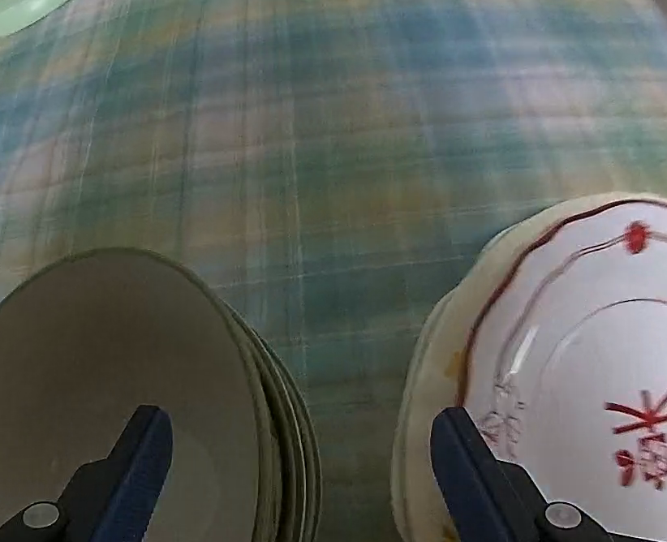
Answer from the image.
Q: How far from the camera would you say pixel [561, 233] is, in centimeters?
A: Approximately 17.0 centimeters.
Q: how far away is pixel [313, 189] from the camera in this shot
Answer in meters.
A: About 0.251 meters.
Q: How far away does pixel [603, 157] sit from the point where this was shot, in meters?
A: I'd say 0.244 meters.
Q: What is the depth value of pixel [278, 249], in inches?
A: Estimated at 9.4 inches.
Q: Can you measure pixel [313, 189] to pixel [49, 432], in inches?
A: Around 6.7 inches.
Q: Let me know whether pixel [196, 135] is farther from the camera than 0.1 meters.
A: Yes
